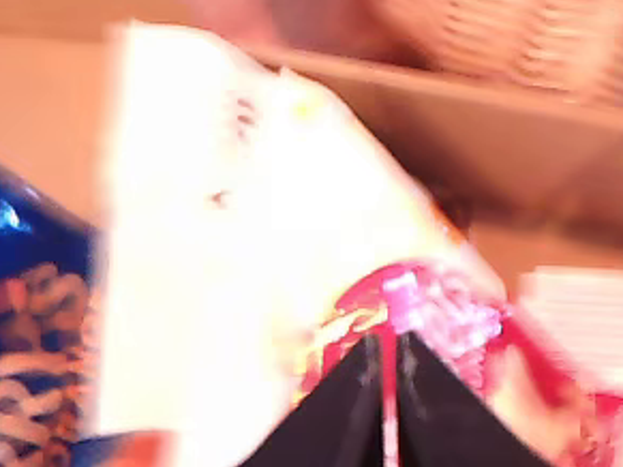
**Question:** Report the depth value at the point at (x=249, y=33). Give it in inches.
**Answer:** 15.4 in from the camera.

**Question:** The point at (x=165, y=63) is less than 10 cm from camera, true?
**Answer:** no

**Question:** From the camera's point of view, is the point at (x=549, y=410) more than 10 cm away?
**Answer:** yes

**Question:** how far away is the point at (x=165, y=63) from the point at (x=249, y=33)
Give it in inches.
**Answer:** approx 4.8 in

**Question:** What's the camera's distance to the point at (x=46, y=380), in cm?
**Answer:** Its depth is about 21.9 cm.

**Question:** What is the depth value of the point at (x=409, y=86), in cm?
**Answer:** The camera is 30.1 cm from the point at (x=409, y=86).

